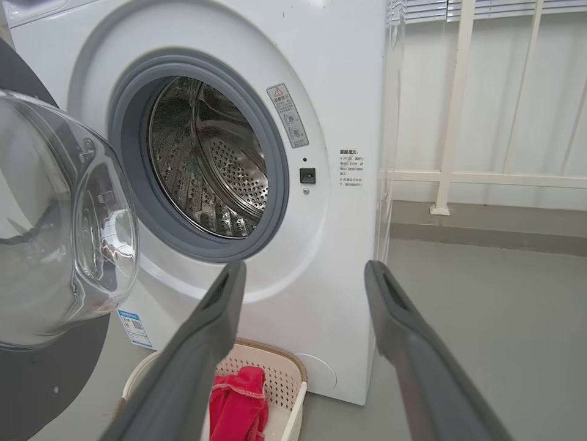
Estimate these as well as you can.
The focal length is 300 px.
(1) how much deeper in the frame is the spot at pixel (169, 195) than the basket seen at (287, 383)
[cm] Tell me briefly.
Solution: Approximately 9.7 cm.
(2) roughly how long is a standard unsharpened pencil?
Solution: about 19 cm
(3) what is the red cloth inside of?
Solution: a light plastic basket
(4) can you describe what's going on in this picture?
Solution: a white front-loading washing machine stands with its round door swung open, showing an empty-looking metal drum. a light-colored basket with something red in it sits on the floor in front, and a white railing runs along the right side. two dark gripper fingers reach in from the bottom.
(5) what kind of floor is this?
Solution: a smooth grey floor
